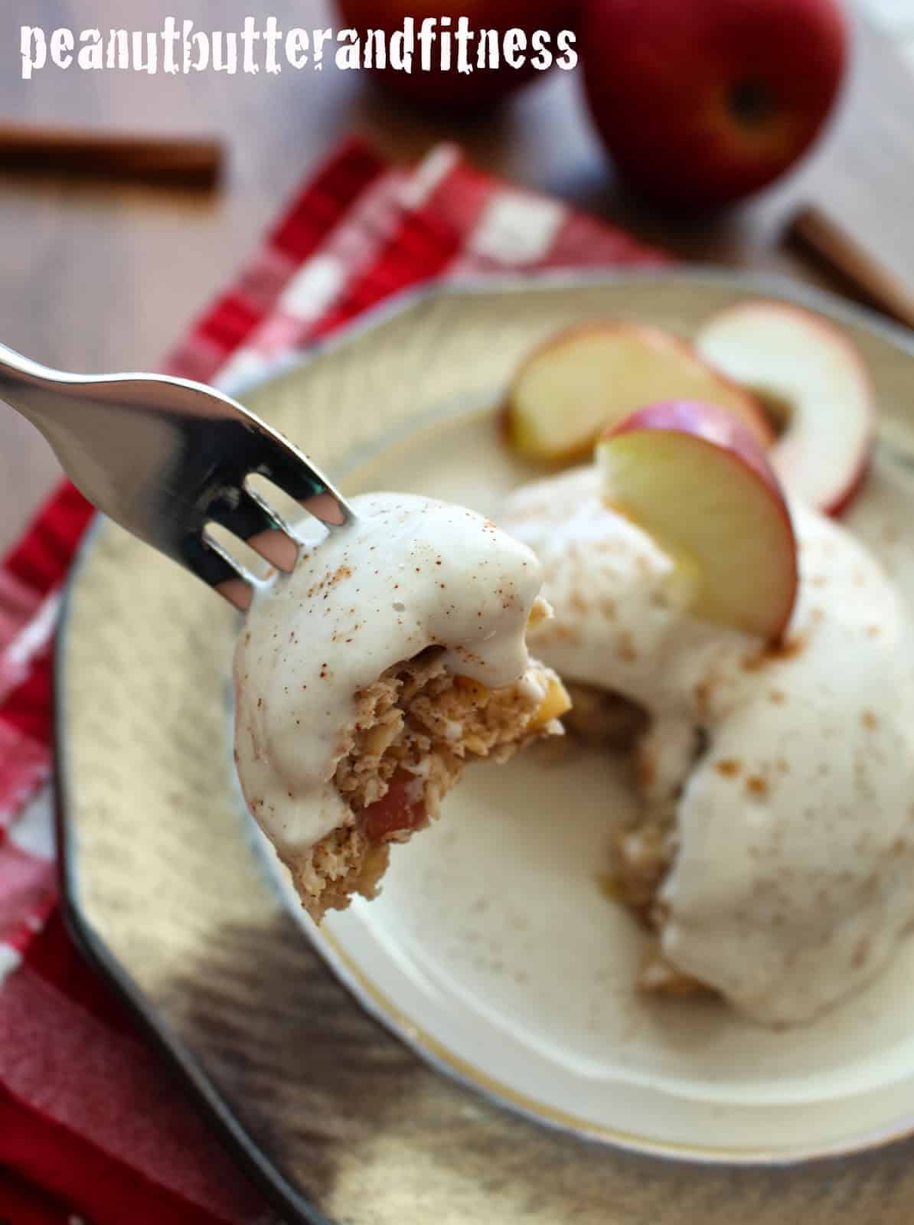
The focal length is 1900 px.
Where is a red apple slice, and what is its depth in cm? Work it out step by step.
Position in the image: (610, 387)
Edges: (507, 400), (748, 392)
Size in the image = sqrt((748 - 507)^2 + (400 - 392)^2) = 241 px
Physical size ≈ 5.5 cm
Depth = focal length * physical size / size in the image = 1900 * 5.5 / 241 = 43.4 cm
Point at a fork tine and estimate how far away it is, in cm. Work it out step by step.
Position in the image: (304, 483)
Edges: (269, 450), (348, 522)
Size in the image = sqrt((348 - 269)^2 + (522 - 450)^2) = 107 px
Physical size ≈ 1.8 cm
Depth = focal length * physical size / size in the image = 1900 * 1.8 / 107 = 32.0 cm
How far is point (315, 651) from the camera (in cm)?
31.0
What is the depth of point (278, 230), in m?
0.480
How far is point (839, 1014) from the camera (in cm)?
37.8
